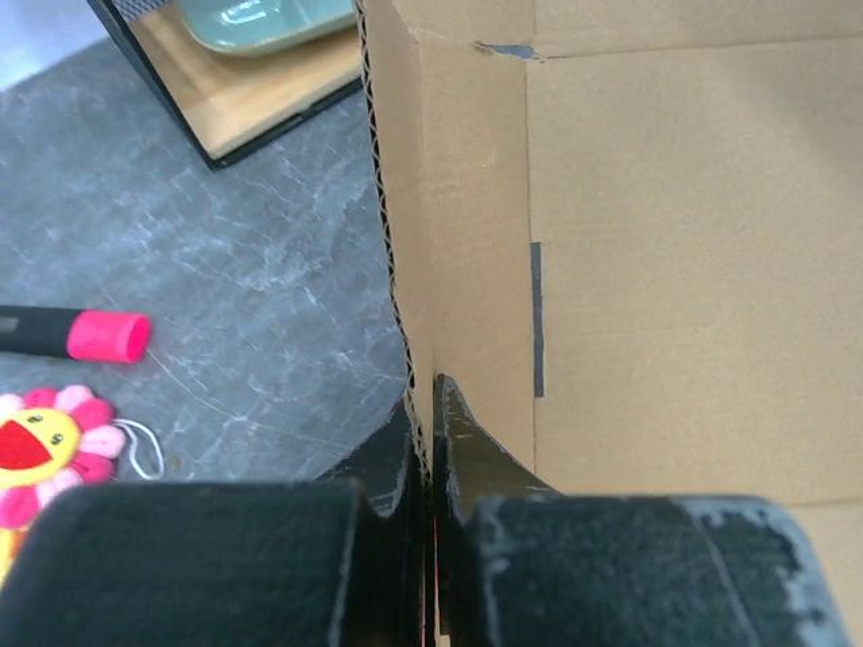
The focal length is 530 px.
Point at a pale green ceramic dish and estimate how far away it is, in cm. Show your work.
Location: (252, 27)
Opposite edges: (186, 28), (344, 28)
Apparent span = 344 - 186 = 158 px
Actual span ≈ 9.8 cm
Depth = focal length · actual span / apparent span = 530 · 9.8 / 158 = 32.9 cm
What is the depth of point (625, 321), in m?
0.20
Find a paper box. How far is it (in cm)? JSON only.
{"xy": [622, 182], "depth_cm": 18.5}
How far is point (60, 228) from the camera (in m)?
0.32
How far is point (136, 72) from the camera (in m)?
0.37
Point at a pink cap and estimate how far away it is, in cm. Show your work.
Location: (100, 336)
Opposite edges: (106, 361), (110, 312)
Apparent span = √((110 - 106)² + (361 - 312)²) = 49 px
Actual span ≈ 2.5 cm
Depth = focal length · actual span / apparent span = 530 · 2.5 / 49 = 27.0 cm
